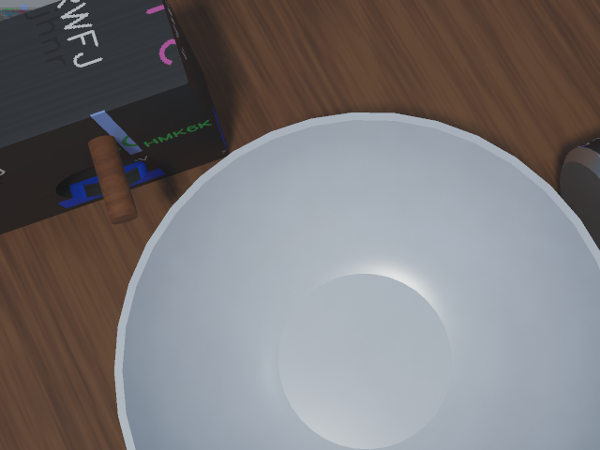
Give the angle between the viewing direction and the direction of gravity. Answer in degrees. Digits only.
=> 11
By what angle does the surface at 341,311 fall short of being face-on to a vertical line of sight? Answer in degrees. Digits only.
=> 0
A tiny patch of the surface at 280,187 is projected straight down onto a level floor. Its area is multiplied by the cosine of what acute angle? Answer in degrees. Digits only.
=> 56
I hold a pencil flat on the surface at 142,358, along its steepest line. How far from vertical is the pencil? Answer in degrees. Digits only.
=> 19
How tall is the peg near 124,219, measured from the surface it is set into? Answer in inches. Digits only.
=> 1.2
